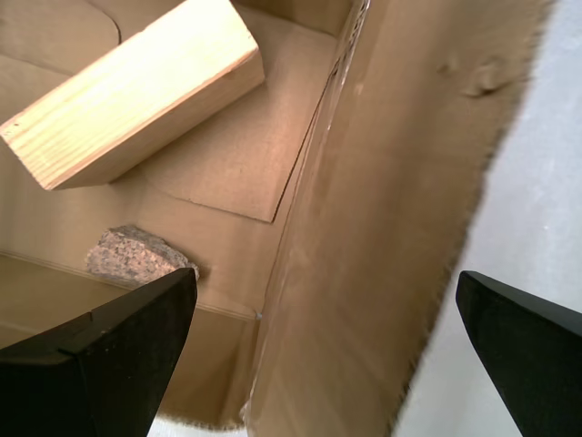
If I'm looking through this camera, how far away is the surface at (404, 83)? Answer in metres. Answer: around 0.09 m
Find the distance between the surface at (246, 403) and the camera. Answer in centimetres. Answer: around 16 cm
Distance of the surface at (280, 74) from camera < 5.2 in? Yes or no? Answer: no
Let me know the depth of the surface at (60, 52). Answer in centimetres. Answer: around 22 cm
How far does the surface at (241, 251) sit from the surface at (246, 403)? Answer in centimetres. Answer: around 11 cm
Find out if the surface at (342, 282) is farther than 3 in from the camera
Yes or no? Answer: yes
